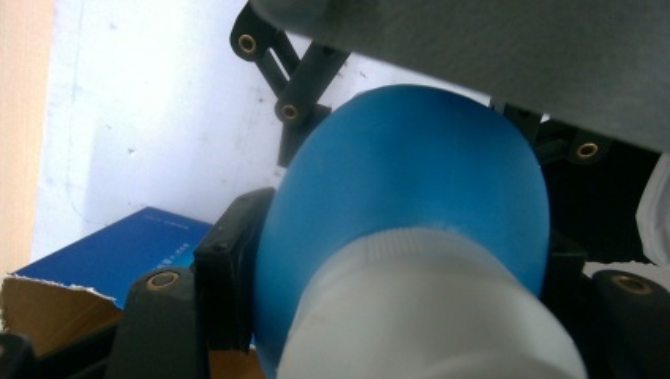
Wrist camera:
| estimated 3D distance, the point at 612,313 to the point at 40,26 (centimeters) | 48.7 |
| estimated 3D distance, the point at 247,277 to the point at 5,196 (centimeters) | 48.2 |
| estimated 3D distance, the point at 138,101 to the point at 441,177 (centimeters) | 37.0 |
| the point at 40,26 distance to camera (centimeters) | 34.5 |
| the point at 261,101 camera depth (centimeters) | 34.4 |
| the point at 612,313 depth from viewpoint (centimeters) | 5.9 |
